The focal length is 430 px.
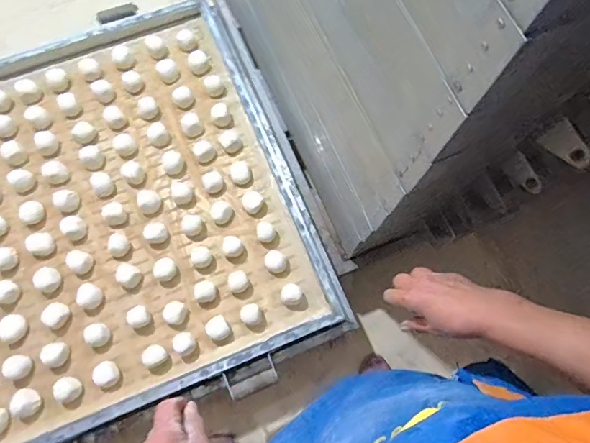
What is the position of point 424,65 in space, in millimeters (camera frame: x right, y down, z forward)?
(131, -157, 435)

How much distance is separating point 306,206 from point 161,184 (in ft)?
1.130

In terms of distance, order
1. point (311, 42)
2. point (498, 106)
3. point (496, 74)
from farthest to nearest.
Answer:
point (311, 42) → point (498, 106) → point (496, 74)

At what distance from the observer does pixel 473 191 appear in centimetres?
75.7

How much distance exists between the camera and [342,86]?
0.639m

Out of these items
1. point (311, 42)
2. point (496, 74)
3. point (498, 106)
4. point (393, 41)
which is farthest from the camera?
point (311, 42)

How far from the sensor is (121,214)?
0.973 meters

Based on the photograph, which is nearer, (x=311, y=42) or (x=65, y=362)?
(x=311, y=42)

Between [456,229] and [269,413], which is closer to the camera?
[456,229]

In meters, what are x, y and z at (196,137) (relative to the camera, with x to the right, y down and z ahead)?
(-0.240, -0.204, 1.051)

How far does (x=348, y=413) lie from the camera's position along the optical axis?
455 mm

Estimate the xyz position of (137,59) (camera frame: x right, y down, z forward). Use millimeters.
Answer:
(-393, -404, 1075)

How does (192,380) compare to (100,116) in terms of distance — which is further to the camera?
(100,116)

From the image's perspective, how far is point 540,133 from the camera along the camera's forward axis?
0.566 meters

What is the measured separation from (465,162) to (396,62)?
1.007 feet

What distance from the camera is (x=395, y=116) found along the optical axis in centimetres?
53.6

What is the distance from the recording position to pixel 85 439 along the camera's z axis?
869 millimetres

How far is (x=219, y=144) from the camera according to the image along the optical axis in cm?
103.3

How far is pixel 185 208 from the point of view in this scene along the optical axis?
98.9cm

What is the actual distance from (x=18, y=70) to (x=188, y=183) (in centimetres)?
49.7

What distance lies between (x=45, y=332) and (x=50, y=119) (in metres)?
0.500

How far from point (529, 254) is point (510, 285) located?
107 mm

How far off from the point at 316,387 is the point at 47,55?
1.050 m
